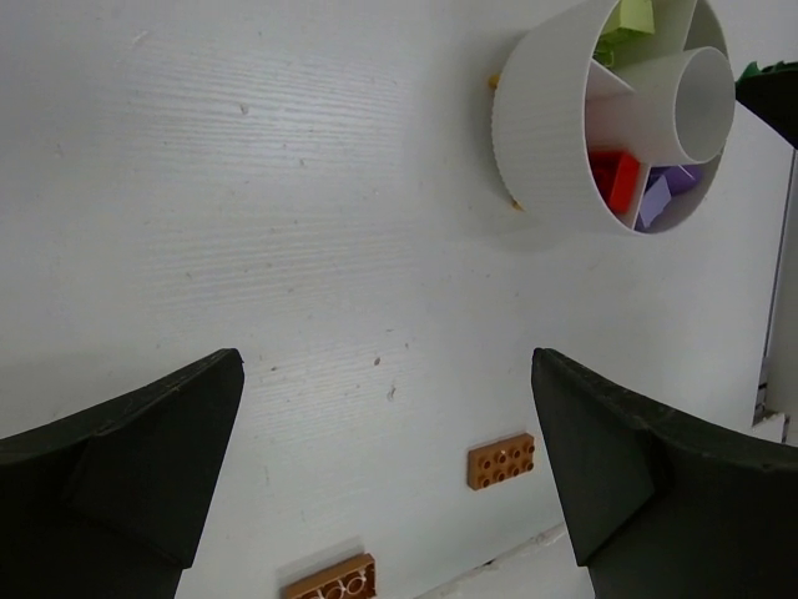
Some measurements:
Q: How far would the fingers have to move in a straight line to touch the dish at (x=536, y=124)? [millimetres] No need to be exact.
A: approx 200 millimeters
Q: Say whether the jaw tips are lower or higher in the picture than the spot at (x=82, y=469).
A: higher
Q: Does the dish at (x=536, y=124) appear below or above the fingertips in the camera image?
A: above
